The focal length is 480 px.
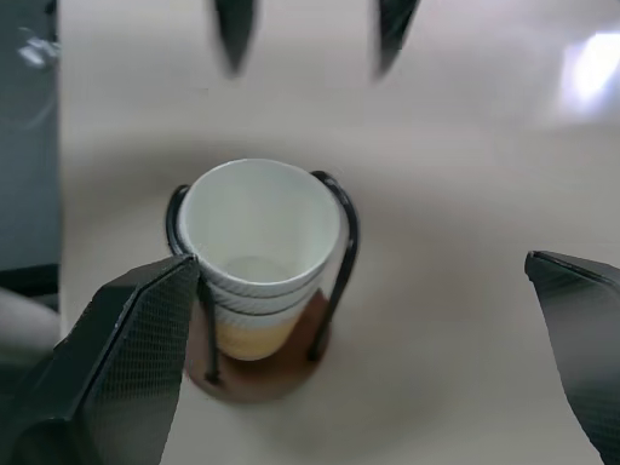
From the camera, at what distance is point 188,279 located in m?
0.097

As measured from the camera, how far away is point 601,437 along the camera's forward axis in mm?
76

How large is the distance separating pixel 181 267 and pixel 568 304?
0.073 m

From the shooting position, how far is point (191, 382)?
29.1 centimetres

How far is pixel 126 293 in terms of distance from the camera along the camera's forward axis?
7.5 centimetres

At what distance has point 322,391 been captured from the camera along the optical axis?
11.80 inches

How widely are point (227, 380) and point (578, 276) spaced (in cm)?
24.2

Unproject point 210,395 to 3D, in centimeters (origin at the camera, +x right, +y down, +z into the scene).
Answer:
(-6.0, 9.8, 28.8)

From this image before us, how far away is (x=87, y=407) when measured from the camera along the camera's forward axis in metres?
0.058

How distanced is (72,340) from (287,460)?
24.0cm

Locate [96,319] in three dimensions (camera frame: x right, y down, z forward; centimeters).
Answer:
(-3.1, 1.3, 7.0)

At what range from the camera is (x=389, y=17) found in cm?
18.4

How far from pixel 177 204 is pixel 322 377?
0.157 metres

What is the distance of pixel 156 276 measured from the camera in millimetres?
82

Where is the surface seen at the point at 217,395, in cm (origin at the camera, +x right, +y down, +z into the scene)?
(-5.5, 9.8, 28.8)

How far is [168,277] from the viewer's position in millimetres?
85
